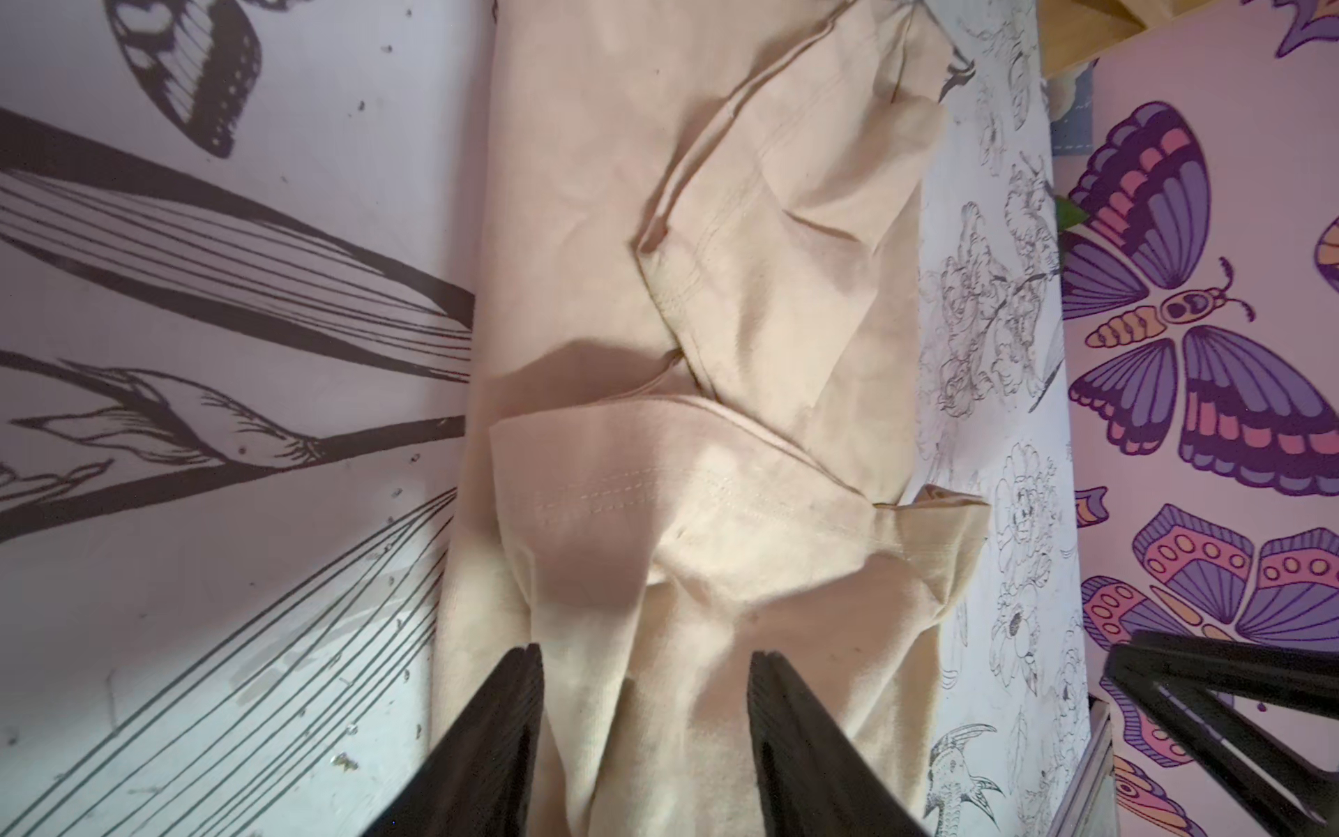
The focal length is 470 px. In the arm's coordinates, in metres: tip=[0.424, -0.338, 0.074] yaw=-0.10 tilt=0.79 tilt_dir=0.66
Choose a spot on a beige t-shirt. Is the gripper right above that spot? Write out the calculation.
Beige t-shirt: at (681, 524)
Spot straight below the gripper: (588, 633)
Offset right in the image: about 0.032 m
Offset up in the image: about 0.021 m
Image right, in the arm's axes = (cos(yaw), sin(yaw)) = (cos(-0.10), sin(-0.10)) = (0.995, -0.100)
Image up, in the arm's axes = (-sin(yaw), cos(yaw)) = (0.100, 0.995)
Move = offset right * image right + offset up * image up = 0.032 * (0.995, -0.100) + 0.021 * (0.100, 0.995) = (0.034, 0.018) m
Goal = tip + move = (0.424, -0.338) + (0.034, 0.018) = (0.458, -0.320) m
Length of the move = sqrt(0.034^2 + 0.018^2) = 0.038 m
Lined up (within 0.02 m)? 0.038 >= 0.02, so no
